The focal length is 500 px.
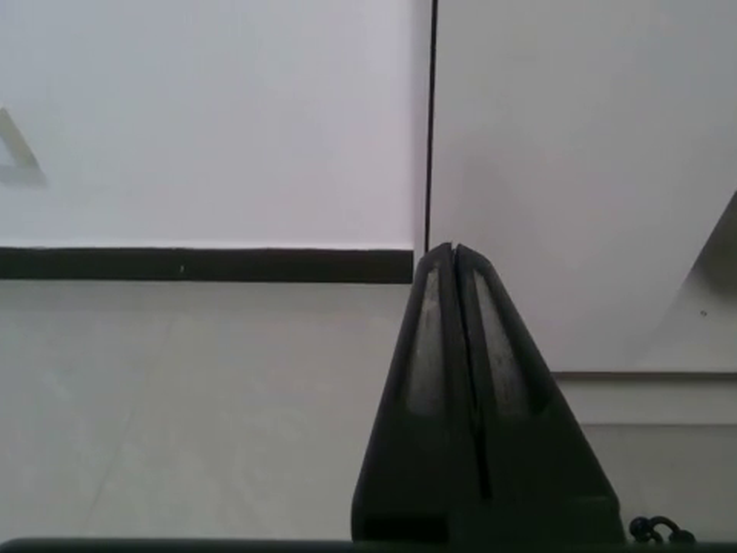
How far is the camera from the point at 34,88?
561 mm

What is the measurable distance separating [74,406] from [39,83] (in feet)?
1.177

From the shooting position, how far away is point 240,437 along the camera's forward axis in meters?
0.572

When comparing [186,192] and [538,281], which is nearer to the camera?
[538,281]

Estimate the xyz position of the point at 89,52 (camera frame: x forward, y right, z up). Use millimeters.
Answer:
(529, -278, 224)

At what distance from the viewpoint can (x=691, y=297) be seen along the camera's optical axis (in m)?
0.515

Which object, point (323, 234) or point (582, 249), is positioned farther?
point (323, 234)

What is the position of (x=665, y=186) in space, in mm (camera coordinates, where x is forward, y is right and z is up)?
(316, 196, 60)

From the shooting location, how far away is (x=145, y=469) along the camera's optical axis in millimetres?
558

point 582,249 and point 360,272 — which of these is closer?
point 582,249

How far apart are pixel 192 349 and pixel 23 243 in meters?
0.279

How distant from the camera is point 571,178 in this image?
0.316 meters

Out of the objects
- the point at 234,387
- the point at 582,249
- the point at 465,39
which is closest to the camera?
the point at 465,39

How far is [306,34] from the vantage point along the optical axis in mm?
495

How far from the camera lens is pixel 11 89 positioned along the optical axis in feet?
1.852

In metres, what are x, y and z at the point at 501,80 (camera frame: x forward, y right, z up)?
(0.274, 0.074, 0.109)

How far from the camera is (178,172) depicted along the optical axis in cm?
61.5

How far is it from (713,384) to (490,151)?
0.457 m

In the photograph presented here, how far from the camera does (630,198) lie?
0.324 m

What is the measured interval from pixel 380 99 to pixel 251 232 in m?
0.248

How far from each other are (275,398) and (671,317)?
0.450 metres

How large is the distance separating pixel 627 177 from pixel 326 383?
0.415 m

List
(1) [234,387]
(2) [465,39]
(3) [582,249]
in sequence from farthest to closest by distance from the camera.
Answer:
(1) [234,387]
(3) [582,249]
(2) [465,39]
